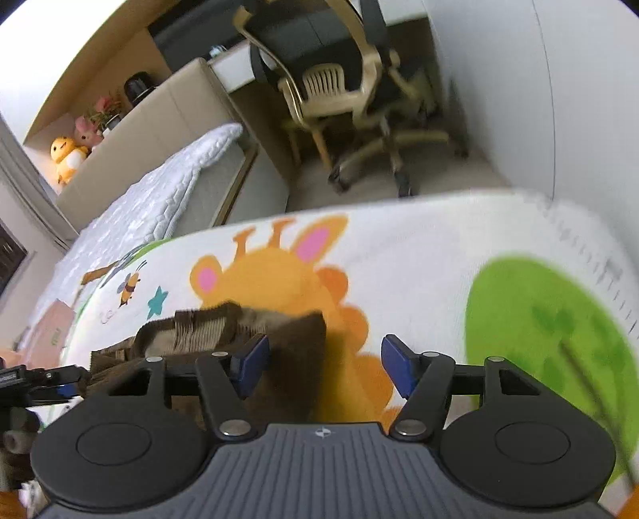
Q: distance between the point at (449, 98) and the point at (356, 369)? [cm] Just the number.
141.6
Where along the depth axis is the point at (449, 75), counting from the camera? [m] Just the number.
0.987
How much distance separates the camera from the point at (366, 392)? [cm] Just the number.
15.3
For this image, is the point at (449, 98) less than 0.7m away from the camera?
Nope
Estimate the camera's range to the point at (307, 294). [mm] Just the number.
218
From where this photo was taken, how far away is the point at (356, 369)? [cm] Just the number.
16.5
